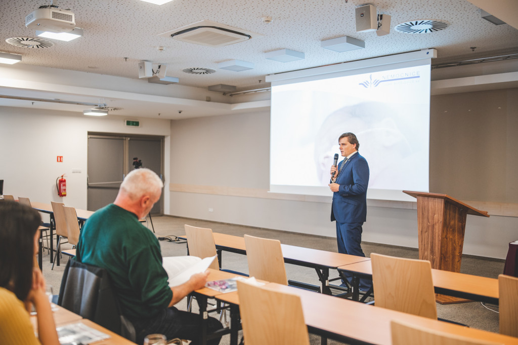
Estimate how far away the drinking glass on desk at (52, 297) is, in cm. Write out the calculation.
Endpoints: (48, 285), (57, 310)
Physical size ≈ 11.7 cm
Apparent size = √((57 - 48)² + (310 - 285)²) = 27 px
Focal length ≈ 420 px
Depth = focal length · physical size / apparent size = 420 · 11.7 / 27 = 182.0 cm
